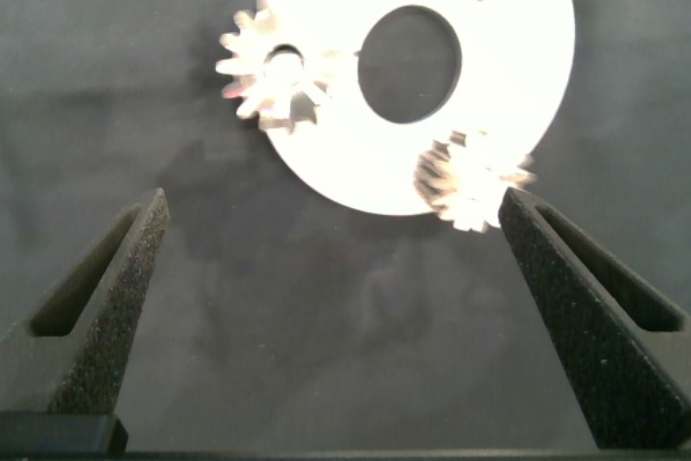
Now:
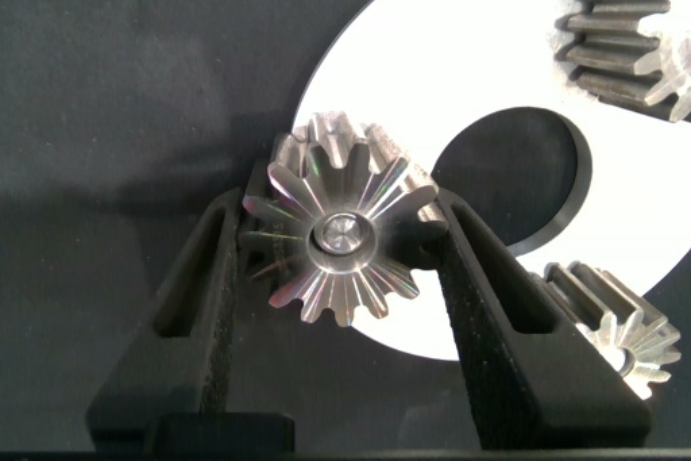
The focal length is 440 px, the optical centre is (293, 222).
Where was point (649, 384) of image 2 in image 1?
hidden
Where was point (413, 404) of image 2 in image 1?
[371, 268]
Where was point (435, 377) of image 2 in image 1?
[385, 241]
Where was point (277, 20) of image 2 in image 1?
out of view
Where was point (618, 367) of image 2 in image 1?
[499, 186]
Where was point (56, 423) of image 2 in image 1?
hidden
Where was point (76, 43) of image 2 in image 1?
out of view
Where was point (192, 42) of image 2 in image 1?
out of view
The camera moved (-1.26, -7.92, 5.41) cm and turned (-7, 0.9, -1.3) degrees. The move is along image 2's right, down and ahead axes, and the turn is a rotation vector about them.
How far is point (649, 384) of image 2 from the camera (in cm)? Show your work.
Match in image 1: hidden, so can't triangulate
Depth by eye ≈ 17.8 cm
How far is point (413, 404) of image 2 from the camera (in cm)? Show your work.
Match in image 1: (371, 268)
Lens distortion: small
Without the rotation = (371, 268) rotated by (7, -0.9, 1.3) degrees = (363, 216)
Parallax in y = 216 − 404 = -188 px
Pixels from centre = 216 − 222 = -6 px
Depth = (focal length × move down − pixels from centre × move ahead) / parallax = (440 × (-7.92) − (-6) × 5.41) / (-188) = (-3484.8 − (-32.46)) / (-188) = -3452.34 / (-188) = 18.4 cm
